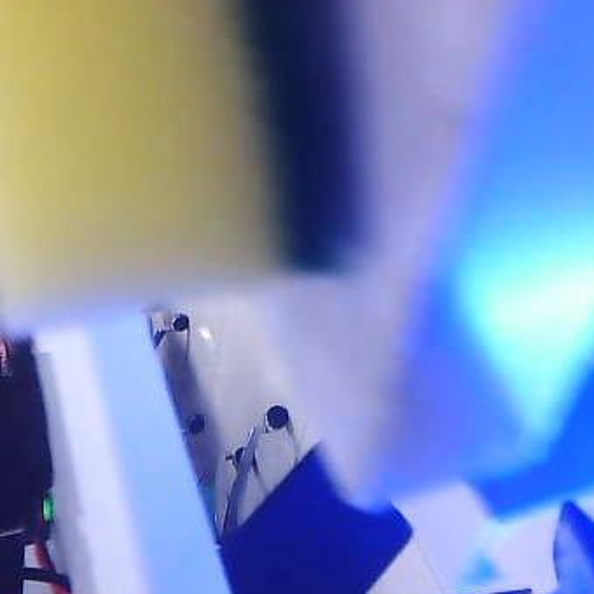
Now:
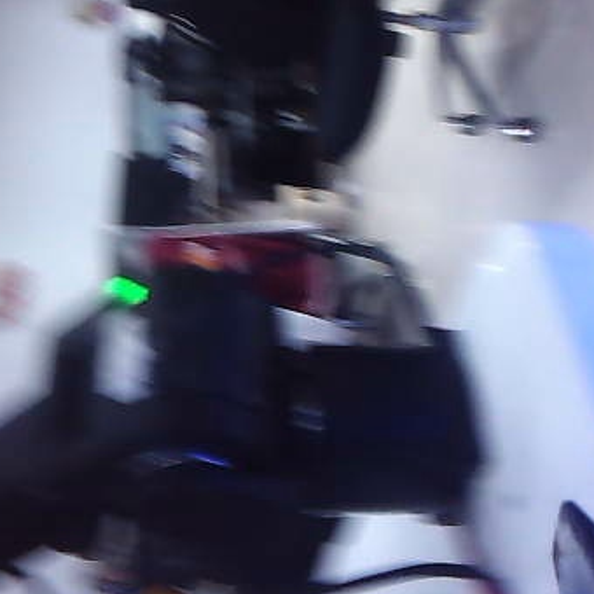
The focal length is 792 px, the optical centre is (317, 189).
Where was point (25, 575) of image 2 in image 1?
out of view
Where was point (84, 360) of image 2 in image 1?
moved
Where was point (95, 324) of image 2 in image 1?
moved
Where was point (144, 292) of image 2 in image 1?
moved
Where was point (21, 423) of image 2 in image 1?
on the gripper
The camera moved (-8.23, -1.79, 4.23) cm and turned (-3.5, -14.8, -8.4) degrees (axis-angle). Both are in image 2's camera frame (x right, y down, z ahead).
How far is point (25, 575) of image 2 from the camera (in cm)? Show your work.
In image 1: out of view, so can't triangulate
Depth by eye: about 28.4 cm
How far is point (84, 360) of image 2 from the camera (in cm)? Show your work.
In image 1: it moved, so can't triangulate
Depth by eye: about 27.8 cm
